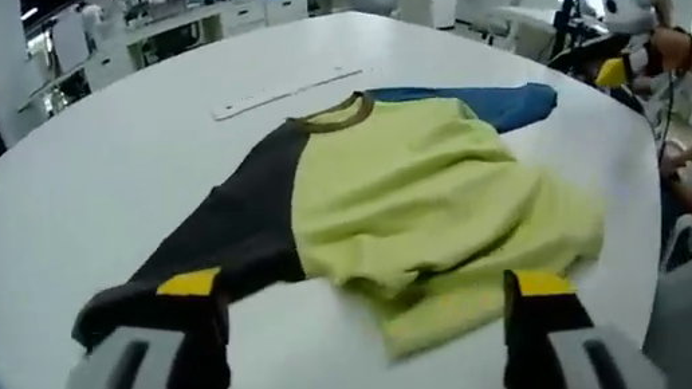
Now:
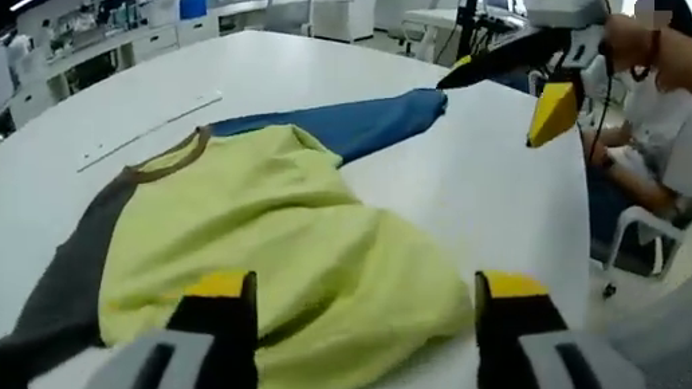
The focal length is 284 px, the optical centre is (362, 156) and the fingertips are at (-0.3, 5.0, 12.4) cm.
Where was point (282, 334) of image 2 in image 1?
[481, 254]
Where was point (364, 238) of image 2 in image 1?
[537, 184]
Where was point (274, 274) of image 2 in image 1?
[474, 209]
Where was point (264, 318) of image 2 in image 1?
[471, 242]
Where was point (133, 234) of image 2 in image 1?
[318, 176]
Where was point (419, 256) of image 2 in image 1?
[573, 198]
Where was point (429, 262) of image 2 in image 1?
[579, 203]
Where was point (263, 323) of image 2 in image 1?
[470, 246]
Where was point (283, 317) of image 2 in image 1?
[487, 240]
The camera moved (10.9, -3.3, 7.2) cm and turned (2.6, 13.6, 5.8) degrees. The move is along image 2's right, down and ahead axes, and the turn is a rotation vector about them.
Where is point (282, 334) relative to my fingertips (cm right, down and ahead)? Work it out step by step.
In image 1: (481, 254)
Lens distortion: too large to triangulate
Estimated depth ~ 14.8 cm
Right of the camera ~ -5.0 cm
Down from the camera ~ 11.2 cm
Offset = (right, down, depth) - fingertips = (-5.0, 11.2, 14.8) - (-0.3, 5.0, 12.4) = (-4.7, 6.2, 2.4) cm
Would closing now pinch that exact spot? no
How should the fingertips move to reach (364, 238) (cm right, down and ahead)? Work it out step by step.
In image 1: (537, 184)
Lens distortion: too large to triangulate
Estimated depth ~ 19.8 cm
Right of the camera ~ 0.1 cm
Down from the camera ~ 5.9 cm
Offset = (right, down, depth) - fingertips = (0.1, 5.9, 19.8) - (-0.3, 5.0, 12.4) = (0.4, 0.9, 7.4) cm
Would closing now pinch that exact spot? no
